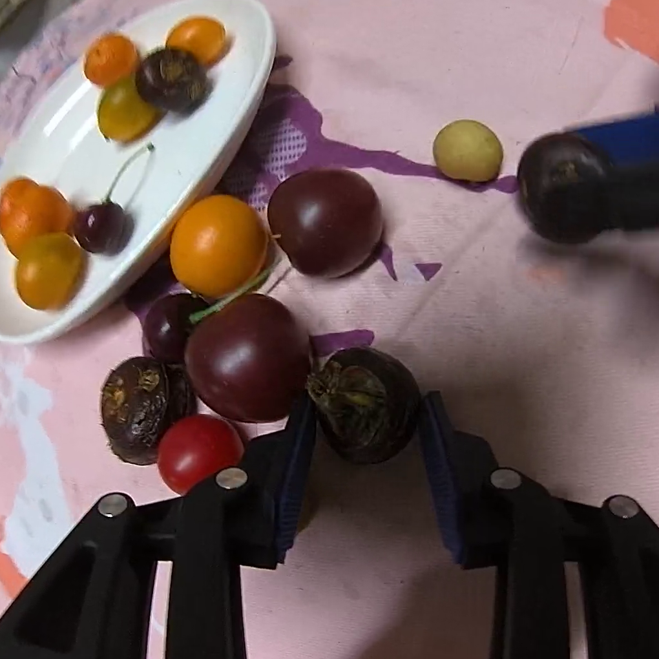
For the log: distance between the white plate located at <60, 149> and the red tomato located at <196, 446>, in cm?
Answer: about 26 centimetres
I'd like the distance from the camera to the red tomato located at <196, 446>. Give it in cm.
Answer: about 11 centimetres
Can the hand, opened 6.7 centimetres, get around the dark wrinkled fruit located at <365, 394>? (Y/N)
Answer: Y
